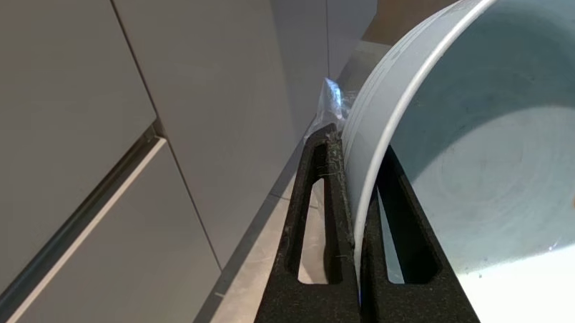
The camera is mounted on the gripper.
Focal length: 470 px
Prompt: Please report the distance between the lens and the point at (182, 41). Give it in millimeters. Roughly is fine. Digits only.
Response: 513

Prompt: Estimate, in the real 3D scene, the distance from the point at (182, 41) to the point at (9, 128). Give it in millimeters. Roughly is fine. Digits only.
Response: 211

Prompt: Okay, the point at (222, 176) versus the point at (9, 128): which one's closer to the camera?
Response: point at (9, 128)

